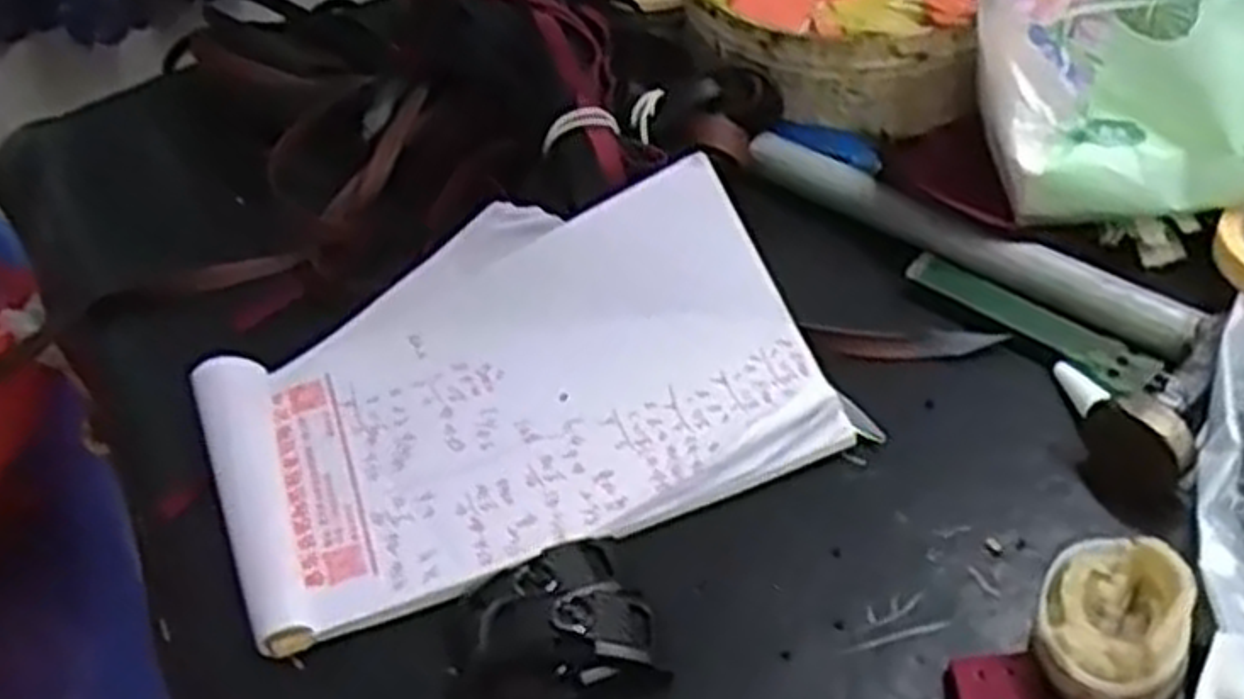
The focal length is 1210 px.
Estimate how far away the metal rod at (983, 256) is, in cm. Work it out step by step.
Edge pixels: (752, 149), (1194, 339)
Real size ≈ 19.2 cm
Size in the image = √((1194 - 752)² + (339 - 149)²) = 481 px
Depth = focal length × real size / size in the image = 1210 × 19.2 / 481 = 48.3 cm
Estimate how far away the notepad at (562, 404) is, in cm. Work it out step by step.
Edge pixels: (219, 494), (779, 290)
Real size ≈ 22.0 cm
Size in the image = √((779 - 219)² + (494 - 290)²) = 596 px
Depth = focal length × real size / size in the image = 1210 × 22.0 / 596 = 44.7 cm
